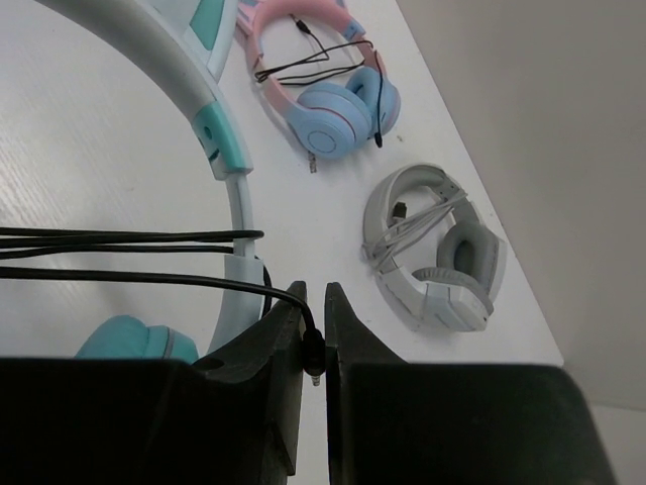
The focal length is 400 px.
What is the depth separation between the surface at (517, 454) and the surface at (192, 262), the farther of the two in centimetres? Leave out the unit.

34.3

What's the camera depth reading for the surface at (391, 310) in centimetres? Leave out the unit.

50.9

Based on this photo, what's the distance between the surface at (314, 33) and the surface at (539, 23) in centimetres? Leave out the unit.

29.4

